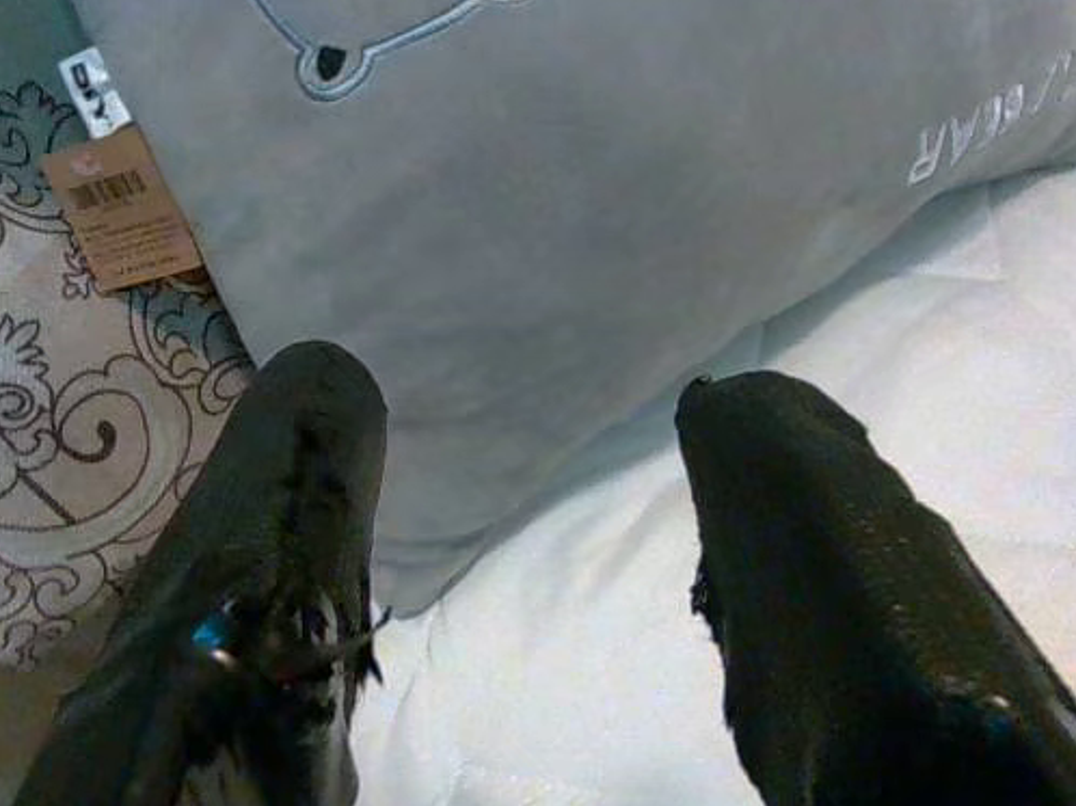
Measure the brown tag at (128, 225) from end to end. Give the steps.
True span: about 5.1 cm
Opposite edges: (89, 141), (155, 282)
Span in the image = sqrt((155 - 89)^2 + (282 - 141)^2) = 156 px
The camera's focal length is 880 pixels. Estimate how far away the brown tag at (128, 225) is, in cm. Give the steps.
Distance = focal length * true span / span in the image = 880 * 5.1 / 156 = 28.8 cm
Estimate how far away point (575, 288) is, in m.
0.27
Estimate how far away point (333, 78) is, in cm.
24.5
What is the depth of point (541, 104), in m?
0.25
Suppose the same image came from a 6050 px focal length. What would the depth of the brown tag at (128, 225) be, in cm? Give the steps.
Distance = focal length * true span / span in the image = 6050 * 5.1 / 156 = 197.8 cm
